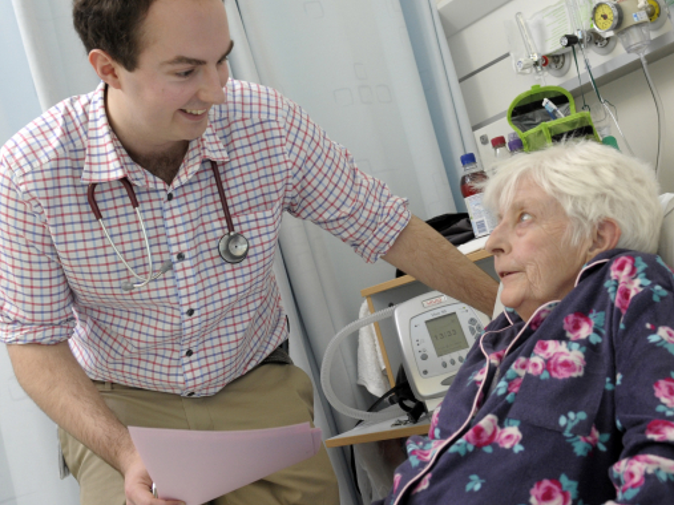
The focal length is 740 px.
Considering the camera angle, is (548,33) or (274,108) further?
(548,33)

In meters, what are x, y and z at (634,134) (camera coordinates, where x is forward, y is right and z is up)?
(2.04, 0.84, 0.33)

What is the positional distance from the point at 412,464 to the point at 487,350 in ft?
0.73

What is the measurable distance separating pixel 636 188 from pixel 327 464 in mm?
879

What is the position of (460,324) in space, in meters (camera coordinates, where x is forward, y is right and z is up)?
(1.70, 0.29, -0.17)

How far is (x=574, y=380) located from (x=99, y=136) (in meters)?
0.94

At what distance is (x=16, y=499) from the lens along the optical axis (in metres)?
1.82

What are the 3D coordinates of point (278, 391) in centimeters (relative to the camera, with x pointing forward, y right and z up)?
(157, -12, -29)

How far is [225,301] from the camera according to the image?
1.44 metres

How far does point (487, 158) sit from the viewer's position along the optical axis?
2.48 metres

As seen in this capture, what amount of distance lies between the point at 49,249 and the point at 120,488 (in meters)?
0.46

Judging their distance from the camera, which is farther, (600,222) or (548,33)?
(548,33)

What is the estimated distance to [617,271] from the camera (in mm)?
1008

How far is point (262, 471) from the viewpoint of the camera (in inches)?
49.3

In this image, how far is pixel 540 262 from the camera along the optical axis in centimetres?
114

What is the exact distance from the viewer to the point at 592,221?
1.11 m

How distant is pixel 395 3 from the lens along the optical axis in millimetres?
2444

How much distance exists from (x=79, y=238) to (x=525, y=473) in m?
0.89

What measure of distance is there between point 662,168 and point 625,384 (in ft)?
4.15

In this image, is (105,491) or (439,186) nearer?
(105,491)

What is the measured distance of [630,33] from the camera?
1832 millimetres

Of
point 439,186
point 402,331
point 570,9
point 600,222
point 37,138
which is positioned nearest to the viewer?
point 600,222

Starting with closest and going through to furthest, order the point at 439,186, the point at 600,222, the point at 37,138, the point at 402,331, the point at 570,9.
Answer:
the point at 600,222, the point at 37,138, the point at 402,331, the point at 570,9, the point at 439,186
